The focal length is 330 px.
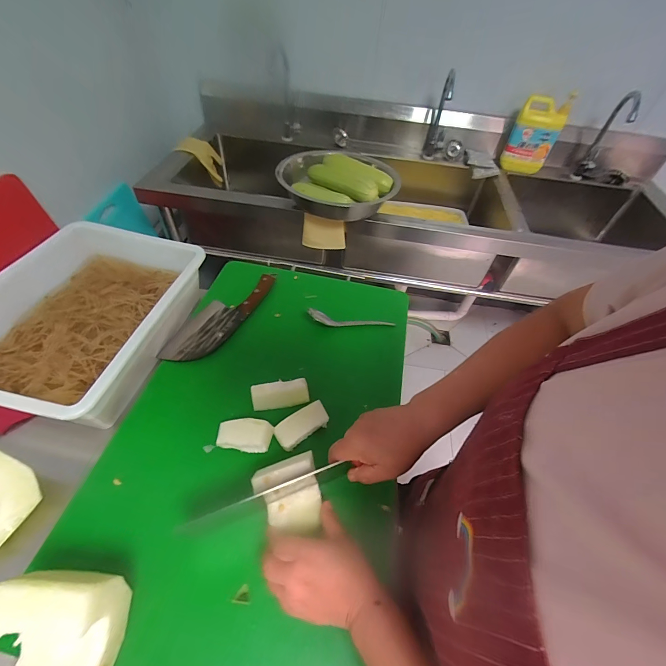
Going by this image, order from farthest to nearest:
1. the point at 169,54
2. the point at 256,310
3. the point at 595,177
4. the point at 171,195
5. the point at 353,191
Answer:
the point at 595,177 → the point at 169,54 → the point at 171,195 → the point at 353,191 → the point at 256,310

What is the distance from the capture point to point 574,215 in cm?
134.9

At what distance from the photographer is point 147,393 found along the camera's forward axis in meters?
0.519

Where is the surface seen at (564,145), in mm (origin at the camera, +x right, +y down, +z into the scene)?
(901, -728, 1274)

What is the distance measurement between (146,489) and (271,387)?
21.3 cm

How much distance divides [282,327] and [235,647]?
0.449m

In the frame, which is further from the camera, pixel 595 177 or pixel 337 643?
pixel 595 177

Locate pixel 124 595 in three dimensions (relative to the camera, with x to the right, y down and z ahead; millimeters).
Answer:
(-214, 269, 335)

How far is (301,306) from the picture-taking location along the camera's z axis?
2.179ft

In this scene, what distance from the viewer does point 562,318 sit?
330 mm

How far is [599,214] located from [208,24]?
61.98 inches

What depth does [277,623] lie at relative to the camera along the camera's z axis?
1.191ft

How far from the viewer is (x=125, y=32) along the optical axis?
1079 millimetres

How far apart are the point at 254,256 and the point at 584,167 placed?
4.358 ft

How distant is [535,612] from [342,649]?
0.978ft

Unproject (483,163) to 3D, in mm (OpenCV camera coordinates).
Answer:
(569, -644, 1242)

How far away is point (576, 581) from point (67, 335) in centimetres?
68.6

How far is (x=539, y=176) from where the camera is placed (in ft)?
4.301

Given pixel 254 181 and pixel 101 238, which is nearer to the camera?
pixel 101 238

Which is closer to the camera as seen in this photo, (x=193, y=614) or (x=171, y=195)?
(x=193, y=614)

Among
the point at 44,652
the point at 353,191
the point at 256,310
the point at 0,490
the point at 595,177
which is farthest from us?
the point at 595,177

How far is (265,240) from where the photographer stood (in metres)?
1.174

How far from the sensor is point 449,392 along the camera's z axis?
1.137ft
